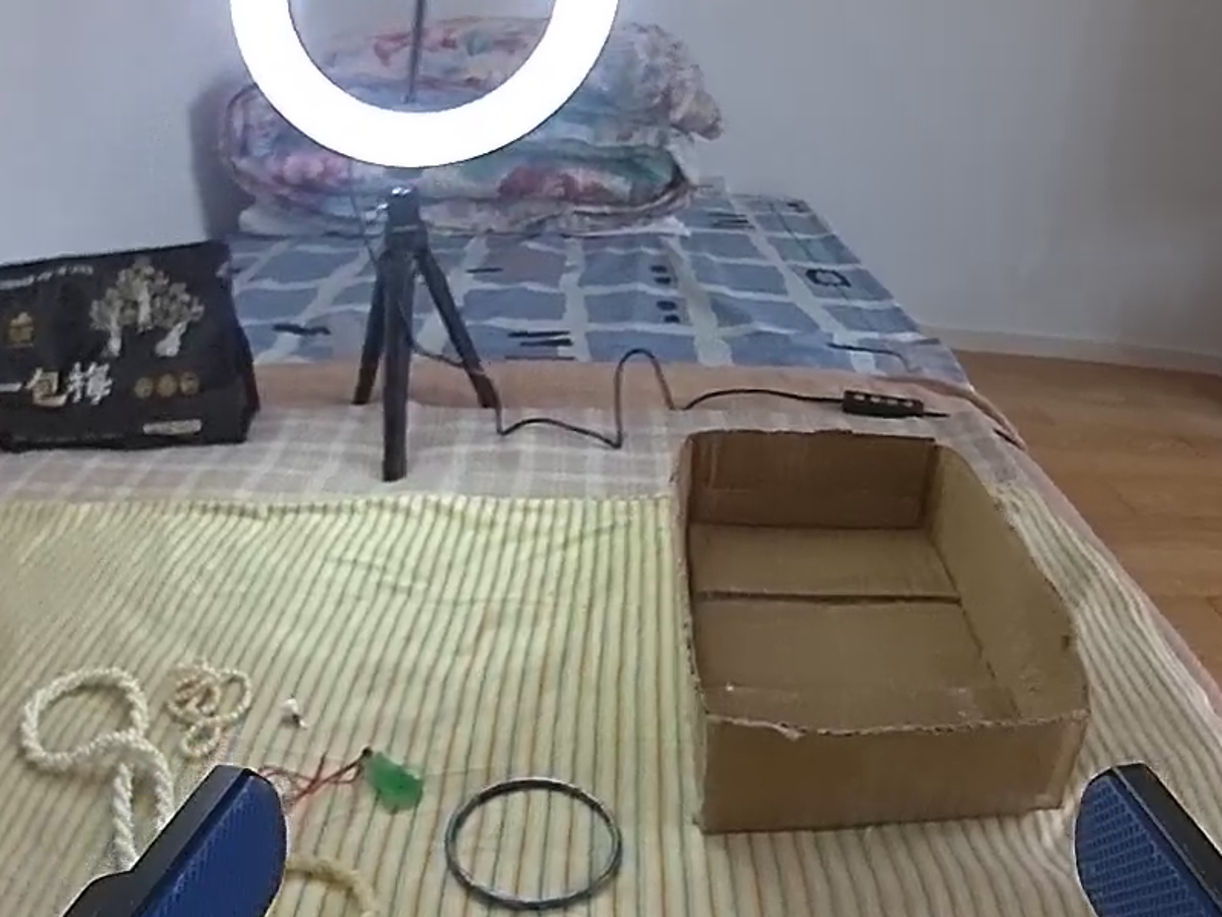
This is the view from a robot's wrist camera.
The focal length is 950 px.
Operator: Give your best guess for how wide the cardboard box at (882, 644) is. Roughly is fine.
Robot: 0.18 metres.
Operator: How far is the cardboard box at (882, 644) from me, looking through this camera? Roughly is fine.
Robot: 0.47 metres.
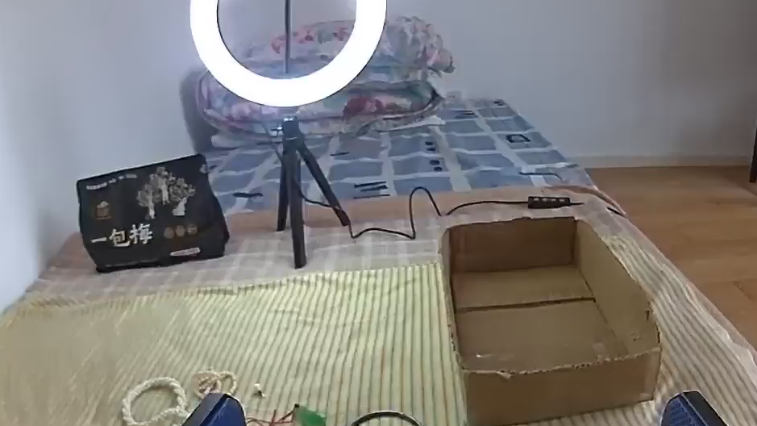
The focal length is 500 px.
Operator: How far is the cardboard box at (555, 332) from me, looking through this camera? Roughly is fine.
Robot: 0.47 metres.
